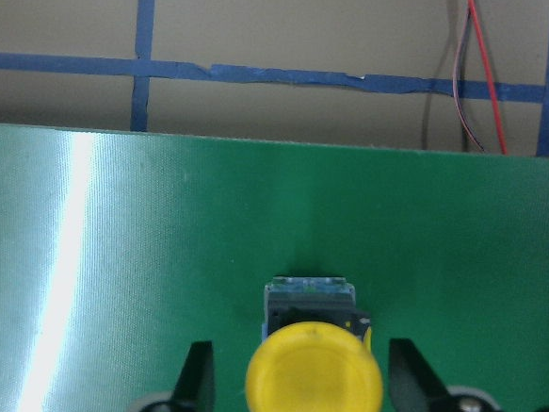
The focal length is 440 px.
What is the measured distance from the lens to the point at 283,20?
247 mm

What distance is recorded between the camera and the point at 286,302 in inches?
6.83

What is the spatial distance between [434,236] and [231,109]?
135mm

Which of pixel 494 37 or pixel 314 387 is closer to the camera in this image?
pixel 314 387

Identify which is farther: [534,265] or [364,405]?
[534,265]

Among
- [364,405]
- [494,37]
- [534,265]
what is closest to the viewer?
[364,405]

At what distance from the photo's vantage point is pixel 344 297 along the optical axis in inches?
6.89

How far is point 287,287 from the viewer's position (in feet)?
0.604

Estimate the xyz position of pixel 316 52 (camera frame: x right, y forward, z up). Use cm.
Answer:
(2.4, 24.7, 8.8)

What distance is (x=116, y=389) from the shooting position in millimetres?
199

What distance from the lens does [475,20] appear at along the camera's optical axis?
0.238m

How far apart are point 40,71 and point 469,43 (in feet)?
0.820

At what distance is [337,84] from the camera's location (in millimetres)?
248

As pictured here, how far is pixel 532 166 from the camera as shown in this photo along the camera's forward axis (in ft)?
0.586

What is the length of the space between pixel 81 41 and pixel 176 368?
194 mm

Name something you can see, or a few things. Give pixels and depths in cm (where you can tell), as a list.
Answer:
- yellow button (313, 385): 14.6 cm
- red wire (486, 63)

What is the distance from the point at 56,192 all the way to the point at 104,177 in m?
0.023

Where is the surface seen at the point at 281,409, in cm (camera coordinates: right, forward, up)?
(0.2, 14.7, -6.8)
